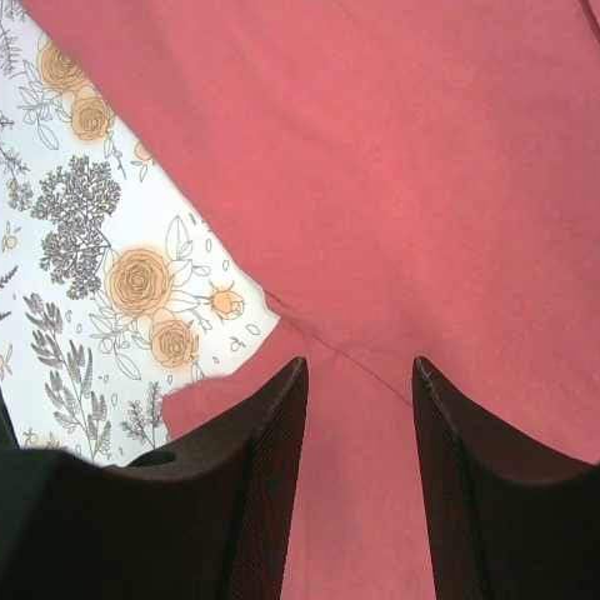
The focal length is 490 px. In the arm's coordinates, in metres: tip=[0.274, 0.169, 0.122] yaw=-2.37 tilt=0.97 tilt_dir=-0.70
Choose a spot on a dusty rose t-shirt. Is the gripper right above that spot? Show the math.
Dusty rose t-shirt: at (469, 184)
Spot straight below the gripper: (391, 361)
Error right in the image ≈ 0.042 m
Error up in the image ≈ 0.092 m
Image right, in the arm's axes = (cos(yaw), sin(yaw)) = (cos(-2.37), sin(-2.37)) = (-0.717, -0.697)
Image up, in the arm's axes = (-sin(yaw), cos(yaw)) = (0.697, -0.717)
Move = error right · image right + error up · image up = 0.042 · (-0.717, -0.697) + 0.092 · (0.697, -0.717) = (0.034, -0.095) m
Target = tip + move = (0.274, 0.169) + (0.034, -0.095) = (0.308, 0.074) m
Length of the move = √(0.034² + (-0.095)²) = 0.101 m
Lined up (within 0.02 m)? 0.101 ≥ 0.02, so no
